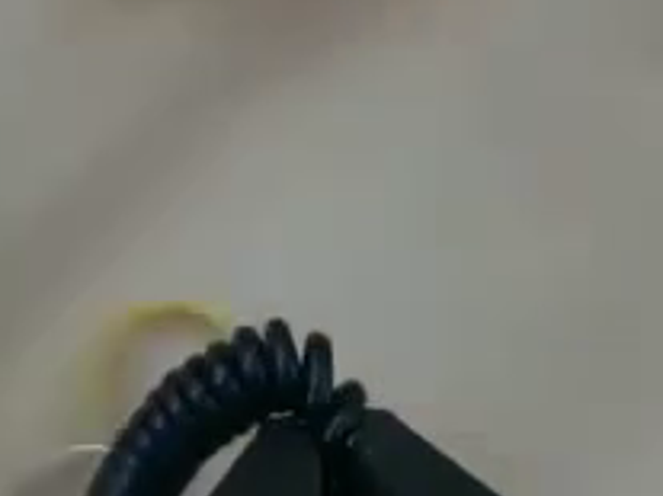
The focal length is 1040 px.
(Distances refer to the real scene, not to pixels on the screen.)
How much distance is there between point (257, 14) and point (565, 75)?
0.171 feet

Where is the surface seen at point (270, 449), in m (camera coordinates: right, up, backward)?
(-0.006, -0.018, -0.094)

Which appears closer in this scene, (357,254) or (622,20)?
(357,254)

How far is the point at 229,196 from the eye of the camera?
15.1 centimetres

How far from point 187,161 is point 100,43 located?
0.02m

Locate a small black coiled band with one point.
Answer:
(180, 430)

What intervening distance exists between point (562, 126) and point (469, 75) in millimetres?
18

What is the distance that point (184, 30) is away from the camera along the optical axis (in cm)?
15.4

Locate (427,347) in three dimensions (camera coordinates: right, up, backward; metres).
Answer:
(0.014, -0.015, -0.157)

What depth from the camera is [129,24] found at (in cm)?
15.1

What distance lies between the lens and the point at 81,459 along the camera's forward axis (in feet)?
0.45

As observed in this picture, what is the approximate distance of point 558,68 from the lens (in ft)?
0.57

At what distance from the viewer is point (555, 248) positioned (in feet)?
0.55

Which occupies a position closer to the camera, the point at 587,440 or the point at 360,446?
the point at 360,446

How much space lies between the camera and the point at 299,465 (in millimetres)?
91

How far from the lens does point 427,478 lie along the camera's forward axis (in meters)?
0.09

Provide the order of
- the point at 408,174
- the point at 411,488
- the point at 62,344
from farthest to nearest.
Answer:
the point at 408,174, the point at 62,344, the point at 411,488
